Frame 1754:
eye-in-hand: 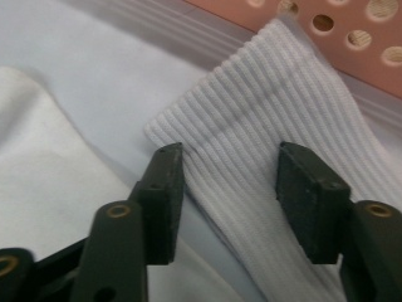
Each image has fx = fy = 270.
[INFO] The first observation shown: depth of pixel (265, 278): 86 mm
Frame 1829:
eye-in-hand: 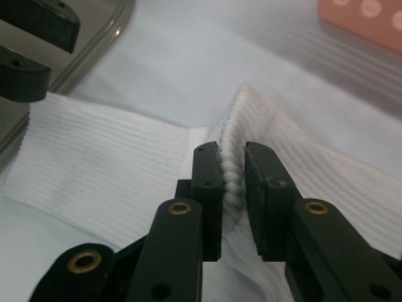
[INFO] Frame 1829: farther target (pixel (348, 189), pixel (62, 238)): pixel (62, 238)
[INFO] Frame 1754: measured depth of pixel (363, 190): 91 mm
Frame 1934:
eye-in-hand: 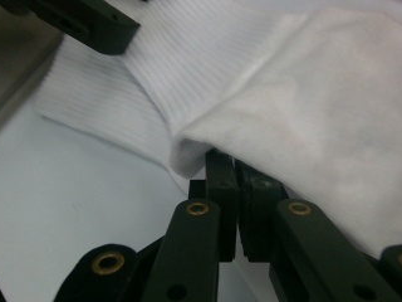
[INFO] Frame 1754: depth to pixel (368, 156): 92 mm
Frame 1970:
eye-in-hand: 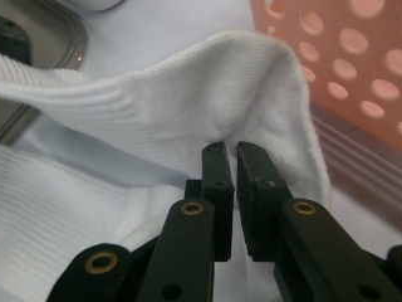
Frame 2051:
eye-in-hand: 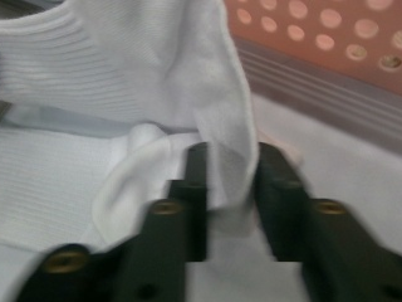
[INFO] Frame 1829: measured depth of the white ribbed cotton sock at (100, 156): 162 mm
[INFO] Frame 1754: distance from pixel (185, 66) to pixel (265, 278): 96 mm
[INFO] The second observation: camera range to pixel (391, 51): 133 mm
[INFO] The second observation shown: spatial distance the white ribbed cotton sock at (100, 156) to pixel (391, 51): 166 mm
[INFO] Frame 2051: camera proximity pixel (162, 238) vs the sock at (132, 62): pixel (162, 238)
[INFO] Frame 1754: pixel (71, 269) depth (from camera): 63 mm
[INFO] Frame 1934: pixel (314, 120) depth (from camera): 93 mm
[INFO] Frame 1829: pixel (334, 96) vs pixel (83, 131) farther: pixel (83, 131)
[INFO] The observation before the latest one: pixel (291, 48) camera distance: 90 mm
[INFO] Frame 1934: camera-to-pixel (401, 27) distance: 98 mm
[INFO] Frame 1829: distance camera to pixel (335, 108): 133 mm
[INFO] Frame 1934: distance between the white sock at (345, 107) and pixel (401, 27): 40 mm
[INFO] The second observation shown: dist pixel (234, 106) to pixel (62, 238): 118 mm
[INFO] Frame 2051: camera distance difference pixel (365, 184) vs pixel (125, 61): 26 mm
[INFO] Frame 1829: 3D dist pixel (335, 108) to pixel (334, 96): 7 mm
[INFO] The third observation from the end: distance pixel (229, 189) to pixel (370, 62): 72 mm
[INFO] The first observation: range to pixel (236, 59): 91 mm
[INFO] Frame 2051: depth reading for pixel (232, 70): 89 mm
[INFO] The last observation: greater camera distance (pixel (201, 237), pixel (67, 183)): pixel (67, 183)
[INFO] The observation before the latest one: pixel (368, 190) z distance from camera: 115 mm
